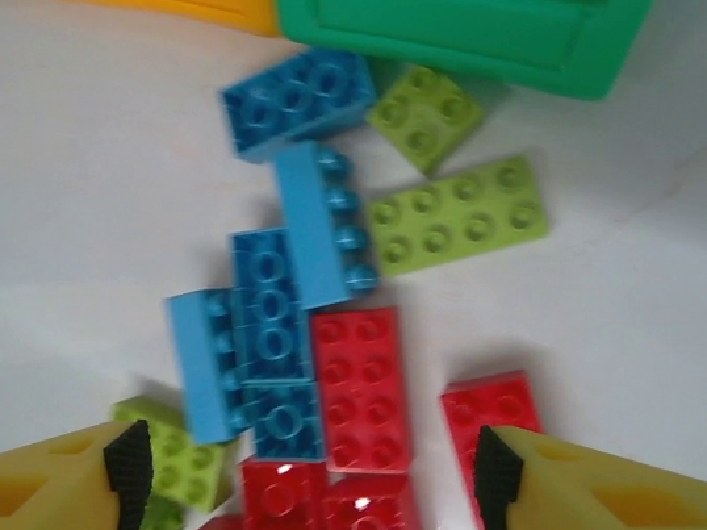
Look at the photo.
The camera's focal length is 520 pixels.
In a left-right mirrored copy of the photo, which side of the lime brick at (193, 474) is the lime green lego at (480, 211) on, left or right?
left
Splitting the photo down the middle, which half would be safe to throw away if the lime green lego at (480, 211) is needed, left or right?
left
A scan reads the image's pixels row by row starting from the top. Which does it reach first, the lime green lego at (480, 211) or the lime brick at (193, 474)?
the lime green lego
